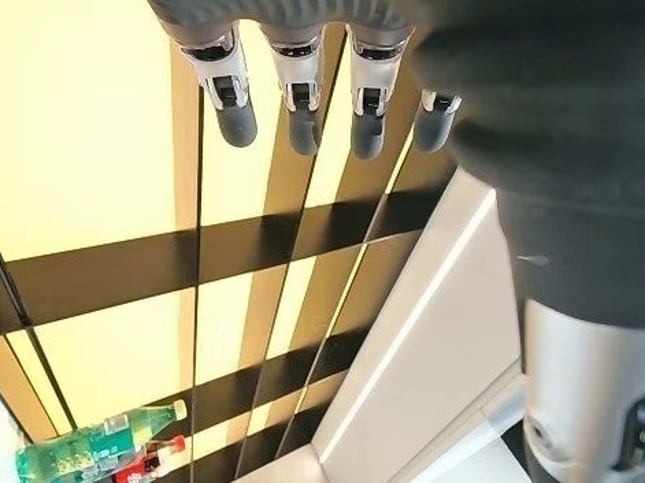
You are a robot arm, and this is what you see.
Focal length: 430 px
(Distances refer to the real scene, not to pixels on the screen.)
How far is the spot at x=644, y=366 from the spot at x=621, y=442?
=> 2.2 cm
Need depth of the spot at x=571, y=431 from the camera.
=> 9.2 cm
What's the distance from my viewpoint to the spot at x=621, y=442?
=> 8.7 cm
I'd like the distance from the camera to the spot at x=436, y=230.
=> 93.7 cm
